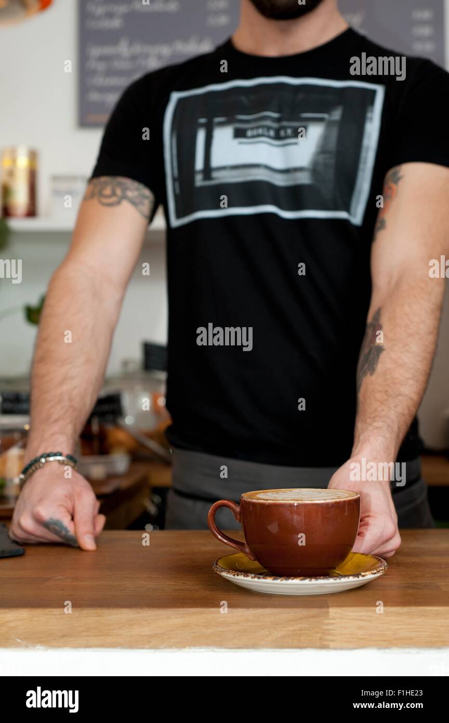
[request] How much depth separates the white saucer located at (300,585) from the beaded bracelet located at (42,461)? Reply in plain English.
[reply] About 0.31 m further away.
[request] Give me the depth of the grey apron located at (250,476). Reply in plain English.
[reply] 1.54 m from the camera.
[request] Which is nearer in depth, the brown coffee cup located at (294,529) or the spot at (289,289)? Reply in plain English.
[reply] Should be the brown coffee cup located at (294,529).
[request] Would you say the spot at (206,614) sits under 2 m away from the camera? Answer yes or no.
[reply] Yes.
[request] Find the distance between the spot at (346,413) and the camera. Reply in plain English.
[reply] Estimated at 1.60 m.
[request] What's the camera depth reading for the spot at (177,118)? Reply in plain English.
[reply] It's roughly 1.69 m from the lens.
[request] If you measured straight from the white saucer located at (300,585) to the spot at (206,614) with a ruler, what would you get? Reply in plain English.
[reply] The distance is about 0.09 m.
